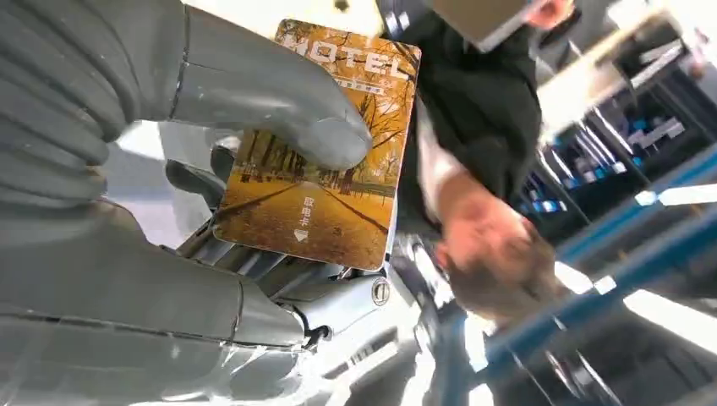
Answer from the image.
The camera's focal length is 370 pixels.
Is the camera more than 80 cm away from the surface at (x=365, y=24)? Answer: Nope
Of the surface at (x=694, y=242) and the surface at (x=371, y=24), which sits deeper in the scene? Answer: The surface at (x=694, y=242)
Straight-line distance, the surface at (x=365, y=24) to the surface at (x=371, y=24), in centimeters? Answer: 1.3 cm
